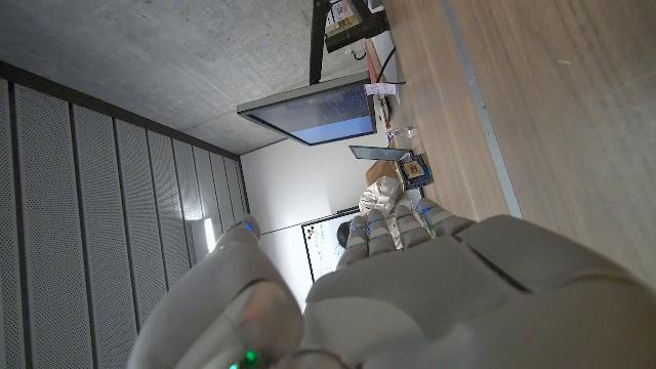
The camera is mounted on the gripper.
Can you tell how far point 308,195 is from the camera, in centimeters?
234 centimeters.
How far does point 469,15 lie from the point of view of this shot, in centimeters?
22 centimeters.
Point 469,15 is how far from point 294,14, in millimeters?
1238 millimeters.
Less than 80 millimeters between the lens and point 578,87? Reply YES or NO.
NO.
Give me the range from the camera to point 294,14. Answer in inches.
47 inches.
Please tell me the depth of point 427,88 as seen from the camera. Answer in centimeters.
39 centimeters.
